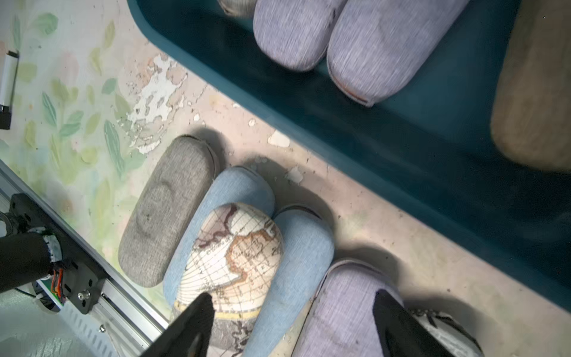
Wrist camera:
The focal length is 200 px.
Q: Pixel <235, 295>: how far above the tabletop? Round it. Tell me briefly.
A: It's 7 centimetres up.
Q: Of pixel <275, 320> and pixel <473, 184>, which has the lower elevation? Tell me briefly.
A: Pixel <473, 184> is lower.
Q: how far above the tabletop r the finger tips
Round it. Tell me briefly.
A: I'd estimate 9 centimetres.
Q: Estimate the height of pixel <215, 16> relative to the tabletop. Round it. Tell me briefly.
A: It's 2 centimetres up.
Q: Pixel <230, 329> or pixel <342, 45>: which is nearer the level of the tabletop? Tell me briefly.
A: Pixel <342, 45> is lower.
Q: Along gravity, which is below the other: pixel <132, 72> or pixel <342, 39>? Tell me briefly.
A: It's pixel <132, 72>.
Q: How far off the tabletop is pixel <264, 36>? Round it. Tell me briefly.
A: Its height is 4 centimetres.
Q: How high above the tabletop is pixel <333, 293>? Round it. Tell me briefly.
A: Its height is 3 centimetres.
